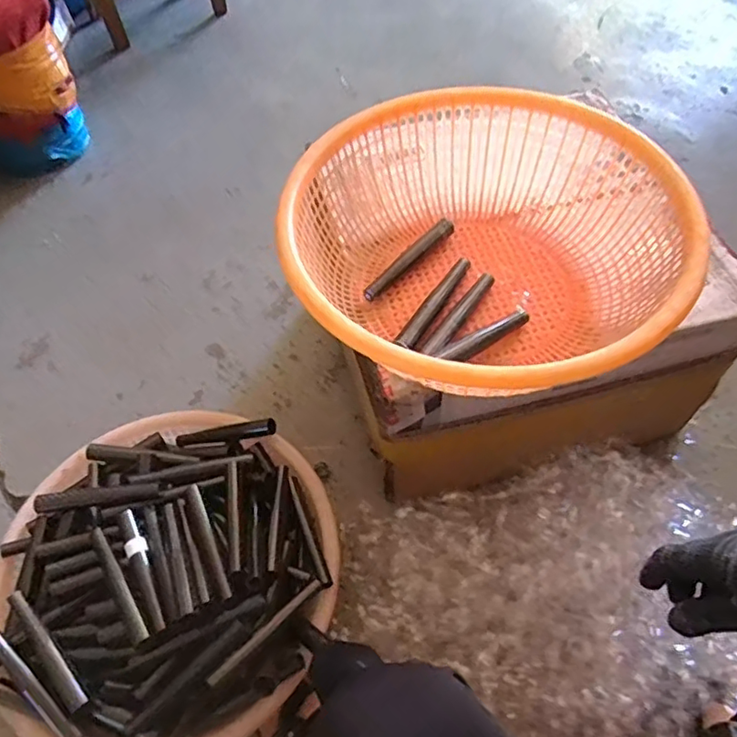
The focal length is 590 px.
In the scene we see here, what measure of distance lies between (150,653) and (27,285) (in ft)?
2.576

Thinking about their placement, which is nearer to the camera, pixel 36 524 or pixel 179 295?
pixel 36 524

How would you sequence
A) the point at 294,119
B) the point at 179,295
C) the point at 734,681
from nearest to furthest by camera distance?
1. the point at 734,681
2. the point at 179,295
3. the point at 294,119

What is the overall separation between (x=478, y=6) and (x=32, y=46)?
1.112 metres

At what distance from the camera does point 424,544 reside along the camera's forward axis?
76.9 centimetres

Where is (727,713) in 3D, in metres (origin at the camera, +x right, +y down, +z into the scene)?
(0.394, 0.379, 0.651)

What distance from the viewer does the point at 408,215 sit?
0.760 m

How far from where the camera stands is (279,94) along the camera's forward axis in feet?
4.514

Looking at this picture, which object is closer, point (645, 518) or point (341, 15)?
point (645, 518)

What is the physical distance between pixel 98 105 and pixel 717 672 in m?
1.565

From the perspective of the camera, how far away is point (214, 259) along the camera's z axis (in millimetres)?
1141

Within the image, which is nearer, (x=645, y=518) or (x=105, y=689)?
(x=105, y=689)

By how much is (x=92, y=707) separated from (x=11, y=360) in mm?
647

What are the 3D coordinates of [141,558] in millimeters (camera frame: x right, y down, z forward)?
(-252, 211, 658)

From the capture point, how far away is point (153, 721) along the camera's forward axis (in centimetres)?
59.2

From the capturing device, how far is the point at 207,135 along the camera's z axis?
51.62 inches

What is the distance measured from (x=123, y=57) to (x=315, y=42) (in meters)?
0.484

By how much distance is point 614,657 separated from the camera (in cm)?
65.4

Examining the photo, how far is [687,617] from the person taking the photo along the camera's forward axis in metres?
0.435

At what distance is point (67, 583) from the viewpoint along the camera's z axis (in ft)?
2.156

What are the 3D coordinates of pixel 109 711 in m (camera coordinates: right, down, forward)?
(-0.265, 0.352, 0.606)

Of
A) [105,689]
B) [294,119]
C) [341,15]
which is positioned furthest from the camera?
[341,15]

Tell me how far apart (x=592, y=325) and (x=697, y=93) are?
1039 millimetres
